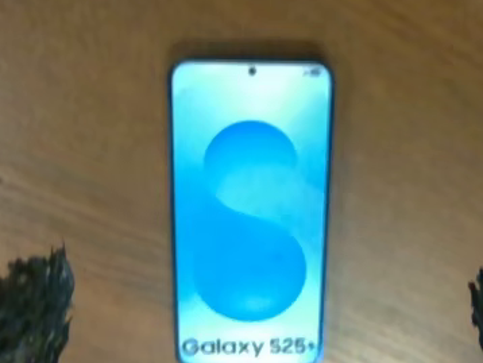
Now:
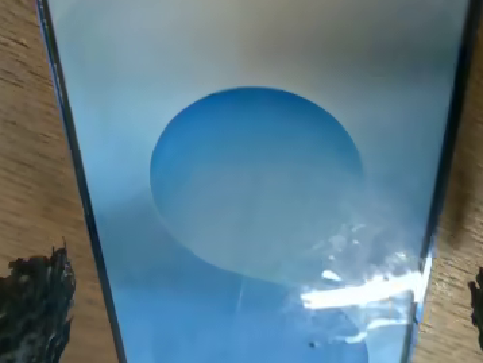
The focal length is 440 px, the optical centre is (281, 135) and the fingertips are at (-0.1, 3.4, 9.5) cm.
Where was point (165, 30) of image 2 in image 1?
[218, 101]
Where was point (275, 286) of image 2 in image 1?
[261, 224]
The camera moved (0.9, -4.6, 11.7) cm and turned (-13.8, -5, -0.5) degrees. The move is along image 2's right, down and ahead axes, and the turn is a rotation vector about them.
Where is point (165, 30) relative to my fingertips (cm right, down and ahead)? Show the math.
Match in image 1: (218, 101)
Lens distortion: small
Without the rotation = (218, 101) rotated by (13.8, 5, 0.5) degrees = (256, -9)
Disparity in x = 256 - 165 = 91 px
Pixels from centre = 256 - 281 = -25 px
Depth = (focal length * move right - pixels from centre * move ahead) / disparity = (440 * 0.9 - (-25) * 11.7) / 91 = (396 - (-292.5)) / 91 = 688.5 / 91 = 7.6 cm
Right of the camera = (x - centre x) * depth / focal length = (165 - 281) * 7.6 / 440 = -2.0 cm
Down from the camera = (y - centre y) * depth / focal length = (30 - 135) * 7.6 / 440 = -1.8 cm
Offset = (right, down, depth) - fingertips = (-2.0, -1.8, 7.6) - (-0.1, 3.4, 9.5) = (-1.9, -5.2, -1.9) cm
Between the fingers? no
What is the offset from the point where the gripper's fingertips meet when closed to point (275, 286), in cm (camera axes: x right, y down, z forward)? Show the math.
Match in image 1: (261, 224)
Lens distortion: small
Without the rotation = (261, 224) rotated by (13.8, 5, 0.5) degrees = (299, 117)
Disparity in y = 117 - 286 = -169 px
Pixels from centre = 117 - 135 = -18 px
Depth = (focal length * move down - pixels from centre * move ahead) / disparity = (440 * (-4.6) - (-18) * 11.7) / (-169) = (-2024 - (-210.6)) / (-169) = -1813.4 / (-169) = 10.7 cm
Right of the camera = (x - centre x) * depth / focal length = (275 - 281) * 10.7 / 440 = -0.1 cm
Down from the camera = (y - centre y) * depth / focal length = (286 - 135) * 10.7 / 440 = 3.7 cm
Offset = (right, down, depth) - fingertips = (-0.1, 3.7, 10.7) - (-0.1, 3.4, 9.5) = (0.0, 0.3, 1.2) cm
Between the fingers? maybe
